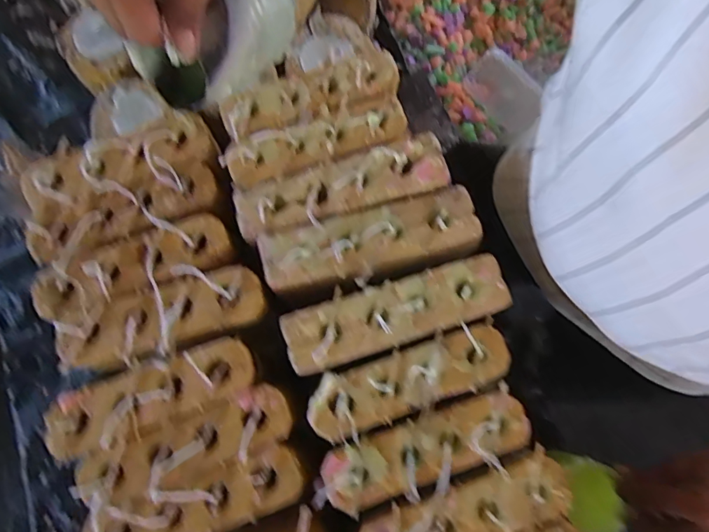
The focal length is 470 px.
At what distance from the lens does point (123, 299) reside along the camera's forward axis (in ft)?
1.246

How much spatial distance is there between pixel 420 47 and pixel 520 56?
0.166 metres

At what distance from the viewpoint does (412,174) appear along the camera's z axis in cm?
39.6

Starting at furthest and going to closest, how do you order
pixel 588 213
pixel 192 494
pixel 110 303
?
1. pixel 110 303
2. pixel 192 494
3. pixel 588 213

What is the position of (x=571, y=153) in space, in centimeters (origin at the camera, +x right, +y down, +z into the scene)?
(13.3, -6.9, 28.9)

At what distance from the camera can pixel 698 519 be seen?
1.256 ft

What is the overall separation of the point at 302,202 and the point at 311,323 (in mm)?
103

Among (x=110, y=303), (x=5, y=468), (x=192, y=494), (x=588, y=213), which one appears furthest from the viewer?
(x=5, y=468)

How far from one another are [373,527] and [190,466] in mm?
144

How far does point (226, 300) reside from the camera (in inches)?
14.84

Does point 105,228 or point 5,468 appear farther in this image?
point 5,468

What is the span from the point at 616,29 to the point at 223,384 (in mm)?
338

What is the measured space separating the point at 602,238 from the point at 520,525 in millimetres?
217

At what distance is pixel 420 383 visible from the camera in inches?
14.34

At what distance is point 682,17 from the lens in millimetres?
193

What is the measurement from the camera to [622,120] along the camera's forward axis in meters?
0.243

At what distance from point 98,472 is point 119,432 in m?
0.031

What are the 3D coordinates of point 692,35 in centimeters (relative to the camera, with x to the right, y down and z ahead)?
(13.8, -9.4, 19.2)

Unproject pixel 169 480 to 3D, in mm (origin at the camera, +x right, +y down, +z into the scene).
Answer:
(-137, 160, 349)

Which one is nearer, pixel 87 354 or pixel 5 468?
pixel 87 354

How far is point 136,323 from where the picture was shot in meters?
0.373

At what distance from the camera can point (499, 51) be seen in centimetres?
68.4

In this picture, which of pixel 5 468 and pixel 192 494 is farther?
pixel 5 468
